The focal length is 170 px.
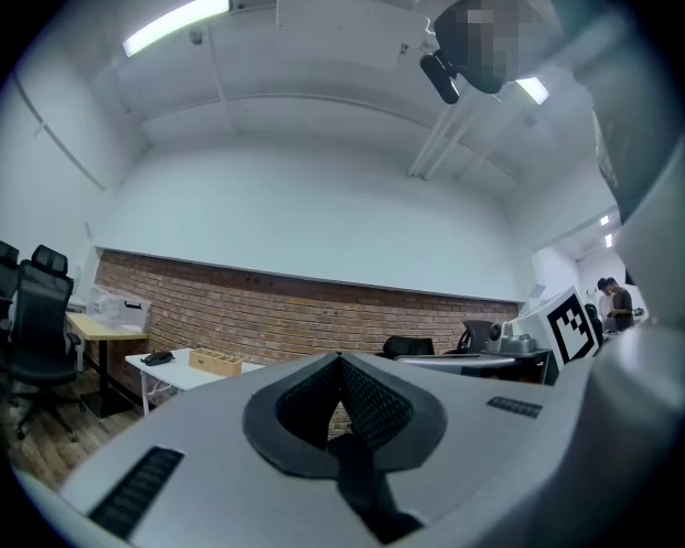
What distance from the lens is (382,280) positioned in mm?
1248

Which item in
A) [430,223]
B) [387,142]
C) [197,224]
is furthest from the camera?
[387,142]

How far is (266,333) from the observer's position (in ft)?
3.73

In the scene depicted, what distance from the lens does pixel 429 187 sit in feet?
5.40

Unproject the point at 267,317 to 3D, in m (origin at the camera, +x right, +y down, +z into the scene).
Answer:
(-0.564, 0.325, 1.170)

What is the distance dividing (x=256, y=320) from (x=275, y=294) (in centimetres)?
24.0

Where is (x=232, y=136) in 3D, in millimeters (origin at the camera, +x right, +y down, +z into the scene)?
(-1331, -1664, 1432)

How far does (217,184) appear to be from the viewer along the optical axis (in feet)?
4.06

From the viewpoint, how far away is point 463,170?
170.0 centimetres

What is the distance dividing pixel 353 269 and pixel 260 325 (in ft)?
2.68

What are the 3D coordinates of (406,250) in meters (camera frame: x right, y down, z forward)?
(0.545, -0.198, 1.357)

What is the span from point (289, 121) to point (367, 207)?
1389 millimetres

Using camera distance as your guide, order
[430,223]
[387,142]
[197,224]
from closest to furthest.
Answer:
[197,224]
[430,223]
[387,142]

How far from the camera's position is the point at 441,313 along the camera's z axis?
1406mm

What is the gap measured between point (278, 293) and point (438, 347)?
145.6 cm

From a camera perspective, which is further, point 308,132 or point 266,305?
point 308,132

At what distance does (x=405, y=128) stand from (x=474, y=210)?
1.31 metres

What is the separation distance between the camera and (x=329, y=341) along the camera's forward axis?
1196mm

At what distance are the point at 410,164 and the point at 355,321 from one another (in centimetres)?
188.9

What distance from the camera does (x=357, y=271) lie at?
4.046ft

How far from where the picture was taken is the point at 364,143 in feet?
5.49

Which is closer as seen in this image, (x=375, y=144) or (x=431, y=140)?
(x=431, y=140)

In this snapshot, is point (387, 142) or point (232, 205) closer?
point (232, 205)
